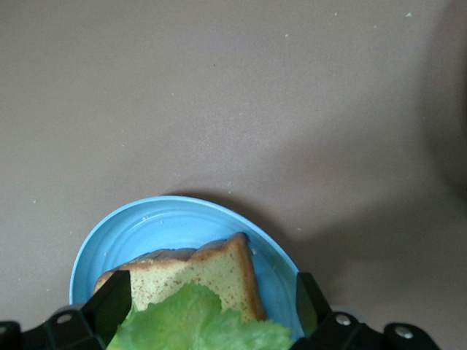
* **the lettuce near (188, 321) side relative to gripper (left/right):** Left
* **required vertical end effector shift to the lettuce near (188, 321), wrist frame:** 1.4 centimetres down
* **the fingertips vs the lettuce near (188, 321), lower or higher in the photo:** Higher
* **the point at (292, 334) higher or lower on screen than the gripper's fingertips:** Lower
